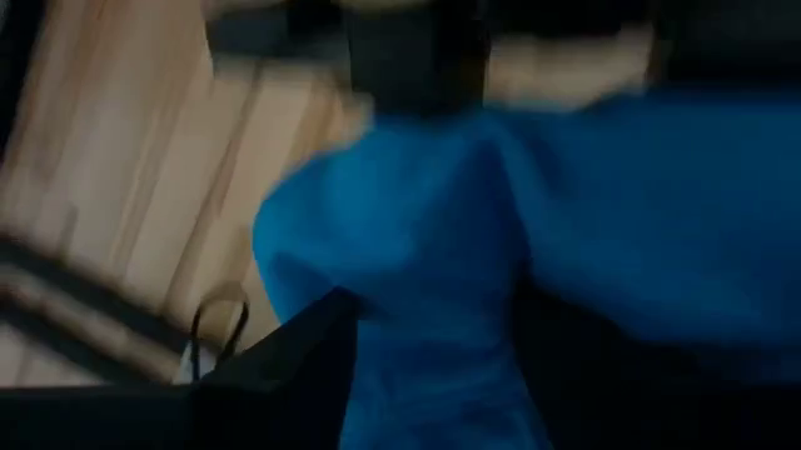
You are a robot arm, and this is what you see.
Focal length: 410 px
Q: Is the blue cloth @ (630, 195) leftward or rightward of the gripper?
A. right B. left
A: A.
